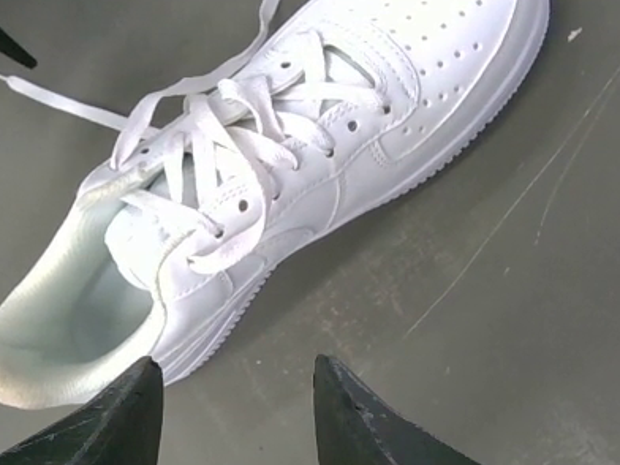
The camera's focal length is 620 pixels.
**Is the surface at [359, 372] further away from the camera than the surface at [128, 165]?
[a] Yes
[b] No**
a

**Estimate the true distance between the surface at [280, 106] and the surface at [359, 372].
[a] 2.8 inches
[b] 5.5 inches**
b

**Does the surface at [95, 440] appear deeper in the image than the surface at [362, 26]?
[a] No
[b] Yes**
a

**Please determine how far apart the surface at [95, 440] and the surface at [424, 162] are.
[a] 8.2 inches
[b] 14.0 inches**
a

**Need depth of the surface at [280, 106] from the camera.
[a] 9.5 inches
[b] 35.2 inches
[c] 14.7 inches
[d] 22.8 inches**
a

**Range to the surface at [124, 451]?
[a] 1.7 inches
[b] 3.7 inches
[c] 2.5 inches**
b

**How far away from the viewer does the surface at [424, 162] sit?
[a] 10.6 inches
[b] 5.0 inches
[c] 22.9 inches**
a

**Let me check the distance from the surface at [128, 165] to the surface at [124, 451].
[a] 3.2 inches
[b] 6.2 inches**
b

